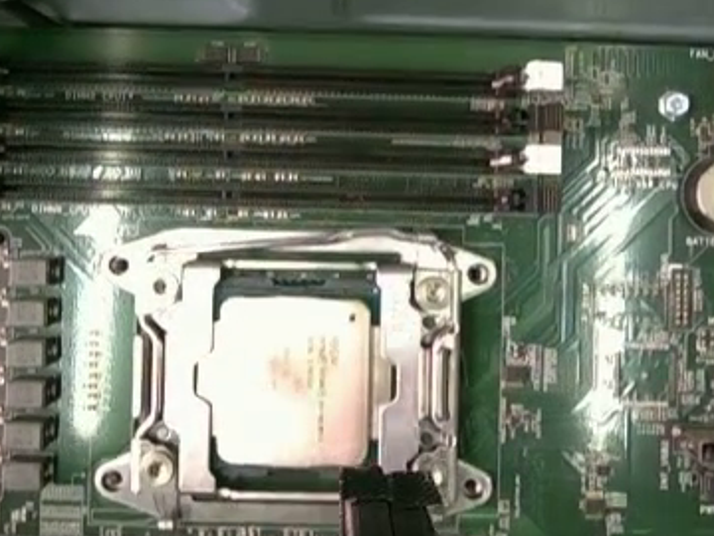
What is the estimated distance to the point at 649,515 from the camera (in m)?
0.214

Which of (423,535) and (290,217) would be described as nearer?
(423,535)

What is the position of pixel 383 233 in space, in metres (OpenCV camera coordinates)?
(0.007, -0.009, 0.206)

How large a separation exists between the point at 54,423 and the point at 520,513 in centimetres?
12.4

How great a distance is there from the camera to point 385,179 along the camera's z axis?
0.673ft

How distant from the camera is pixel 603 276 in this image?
8.29 inches

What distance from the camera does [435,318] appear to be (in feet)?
0.669

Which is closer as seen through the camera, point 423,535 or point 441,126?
point 423,535

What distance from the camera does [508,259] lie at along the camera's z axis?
0.209 metres

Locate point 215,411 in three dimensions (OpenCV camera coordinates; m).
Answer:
(-0.036, 0.036, 0.201)

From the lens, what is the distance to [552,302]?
0.210m

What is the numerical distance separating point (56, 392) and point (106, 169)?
2.34 inches

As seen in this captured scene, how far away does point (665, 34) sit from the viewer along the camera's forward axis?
20.3 cm

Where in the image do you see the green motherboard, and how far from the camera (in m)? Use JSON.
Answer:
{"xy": [637, 288], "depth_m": 0.211}

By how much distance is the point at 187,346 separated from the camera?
200 millimetres

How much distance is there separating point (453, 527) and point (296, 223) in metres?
0.090

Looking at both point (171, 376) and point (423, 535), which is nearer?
point (423, 535)

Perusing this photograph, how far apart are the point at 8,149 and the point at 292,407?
3.87 inches

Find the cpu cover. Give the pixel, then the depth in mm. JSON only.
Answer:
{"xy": [165, 378], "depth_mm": 201}
